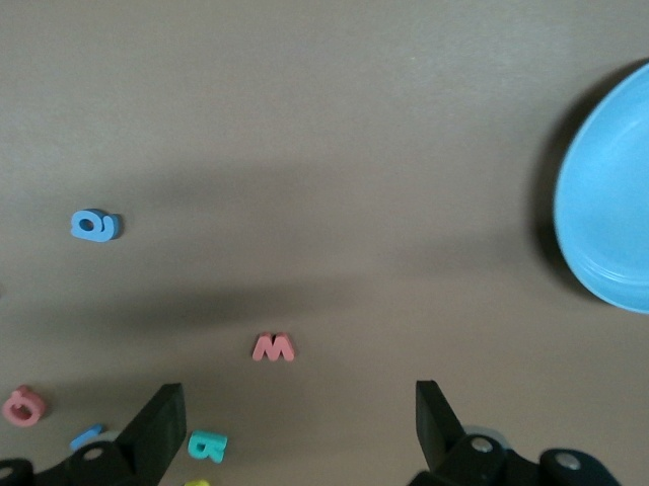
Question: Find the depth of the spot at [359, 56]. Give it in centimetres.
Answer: 27.8 cm.

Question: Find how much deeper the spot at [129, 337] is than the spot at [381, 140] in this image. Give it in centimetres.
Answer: 4.7 cm.

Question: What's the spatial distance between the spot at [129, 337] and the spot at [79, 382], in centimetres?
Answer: 7.0 cm.

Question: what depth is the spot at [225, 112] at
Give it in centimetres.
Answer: 28.9 cm.

